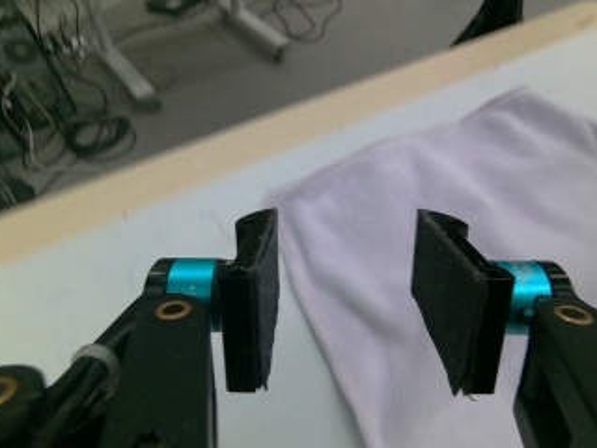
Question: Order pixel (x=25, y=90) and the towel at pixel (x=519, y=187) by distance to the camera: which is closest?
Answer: It's the towel at pixel (x=519, y=187).

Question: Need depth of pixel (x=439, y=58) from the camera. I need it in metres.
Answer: 0.448 m, roughly.

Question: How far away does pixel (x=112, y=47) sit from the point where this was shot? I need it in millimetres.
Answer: About 1617 mm.

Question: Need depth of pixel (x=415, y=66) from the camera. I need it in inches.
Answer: Somewhere near 17.2 in.

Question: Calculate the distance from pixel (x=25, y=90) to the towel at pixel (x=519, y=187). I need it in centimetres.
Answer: Somewhere around 149.2 cm.

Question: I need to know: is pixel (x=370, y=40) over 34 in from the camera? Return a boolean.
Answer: True

